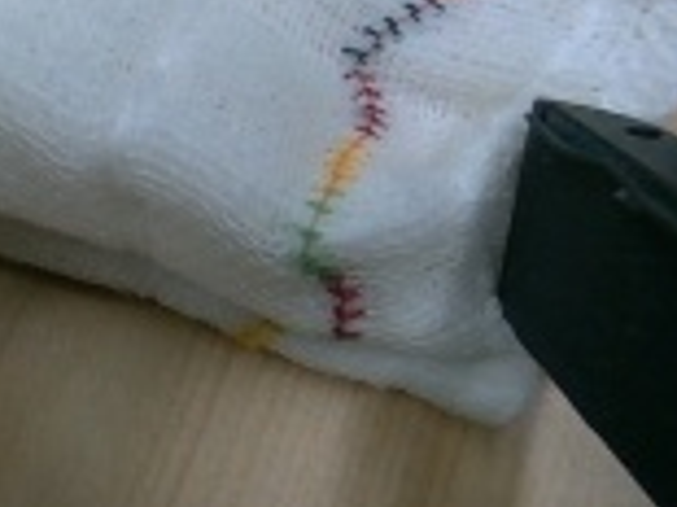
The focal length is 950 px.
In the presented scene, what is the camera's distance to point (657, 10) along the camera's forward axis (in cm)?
11.2

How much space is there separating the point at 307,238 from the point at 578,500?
0.143ft

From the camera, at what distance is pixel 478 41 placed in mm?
107

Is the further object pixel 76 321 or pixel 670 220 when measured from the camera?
pixel 76 321

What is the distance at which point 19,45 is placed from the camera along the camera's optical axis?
0.308 feet

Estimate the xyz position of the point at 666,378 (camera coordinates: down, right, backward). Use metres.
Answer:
(0.009, 0.025, -0.083)

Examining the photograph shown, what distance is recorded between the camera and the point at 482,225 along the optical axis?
0.095m

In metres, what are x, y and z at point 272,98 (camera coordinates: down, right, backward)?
(-0.016, -0.007, -0.100)

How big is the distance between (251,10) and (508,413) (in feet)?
0.175

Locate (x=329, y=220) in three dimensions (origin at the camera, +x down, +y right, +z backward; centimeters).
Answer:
(-0.3, -0.1, -9.9)

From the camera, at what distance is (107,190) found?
9.8 cm

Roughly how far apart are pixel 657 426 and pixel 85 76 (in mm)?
61

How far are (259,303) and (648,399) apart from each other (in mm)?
40

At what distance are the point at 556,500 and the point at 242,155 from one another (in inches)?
2.06

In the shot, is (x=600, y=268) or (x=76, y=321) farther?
(x=76, y=321)

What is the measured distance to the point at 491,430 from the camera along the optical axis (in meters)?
0.116

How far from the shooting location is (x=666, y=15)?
11.2cm

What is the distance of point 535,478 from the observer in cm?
11.5

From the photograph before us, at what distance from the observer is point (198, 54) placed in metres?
0.099
